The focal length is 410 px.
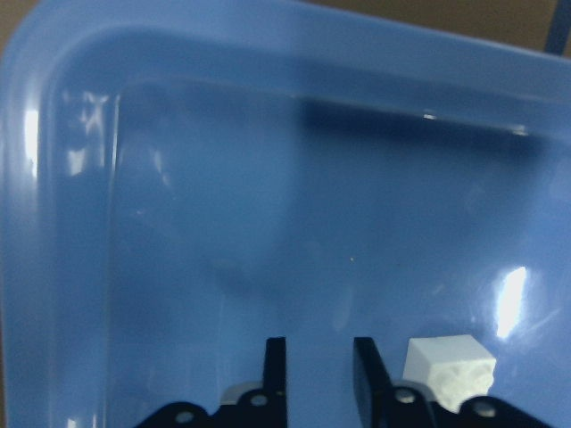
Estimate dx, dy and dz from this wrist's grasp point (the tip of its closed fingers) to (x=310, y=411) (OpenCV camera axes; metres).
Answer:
(-0.002, 0.032, 0.028)

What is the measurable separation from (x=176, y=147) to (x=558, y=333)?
0.21 m

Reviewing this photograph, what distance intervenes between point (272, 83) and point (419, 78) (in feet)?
0.16

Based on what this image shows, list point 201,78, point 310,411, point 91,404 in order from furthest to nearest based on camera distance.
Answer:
point 310,411
point 91,404
point 201,78

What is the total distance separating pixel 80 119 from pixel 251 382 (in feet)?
0.40

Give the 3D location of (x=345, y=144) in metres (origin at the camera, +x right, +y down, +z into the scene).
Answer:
(0.021, -0.025, 0.153)

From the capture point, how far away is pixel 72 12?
112mm

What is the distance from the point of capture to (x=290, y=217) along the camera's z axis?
6.19 inches

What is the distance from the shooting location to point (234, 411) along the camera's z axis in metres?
0.11

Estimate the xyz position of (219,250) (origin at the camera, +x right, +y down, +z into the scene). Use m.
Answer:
(-0.026, 0.014, 0.155)

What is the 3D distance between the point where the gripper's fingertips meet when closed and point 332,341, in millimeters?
20

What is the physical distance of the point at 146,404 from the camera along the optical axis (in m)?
0.17

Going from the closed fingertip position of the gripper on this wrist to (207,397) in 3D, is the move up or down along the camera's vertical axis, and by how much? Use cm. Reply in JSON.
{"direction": "down", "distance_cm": 1.9}

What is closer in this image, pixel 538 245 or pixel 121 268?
pixel 121 268

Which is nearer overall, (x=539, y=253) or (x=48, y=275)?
(x=48, y=275)

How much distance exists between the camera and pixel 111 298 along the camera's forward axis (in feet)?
0.50

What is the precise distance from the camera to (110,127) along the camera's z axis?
5.23 inches

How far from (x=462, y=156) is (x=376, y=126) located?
4.0 centimetres

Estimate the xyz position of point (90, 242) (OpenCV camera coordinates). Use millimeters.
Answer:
(-68, 10, 141)

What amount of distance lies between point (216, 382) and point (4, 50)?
0.14 meters

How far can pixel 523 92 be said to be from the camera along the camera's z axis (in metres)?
0.14

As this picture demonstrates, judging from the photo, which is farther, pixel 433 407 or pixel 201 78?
pixel 201 78

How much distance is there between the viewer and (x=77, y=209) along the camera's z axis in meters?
0.13

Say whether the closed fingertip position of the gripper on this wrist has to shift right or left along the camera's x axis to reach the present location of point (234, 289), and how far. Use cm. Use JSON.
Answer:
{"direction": "left", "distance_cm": 3.3}

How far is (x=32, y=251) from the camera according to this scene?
11.9 centimetres

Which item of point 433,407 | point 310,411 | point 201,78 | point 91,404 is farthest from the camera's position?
point 310,411
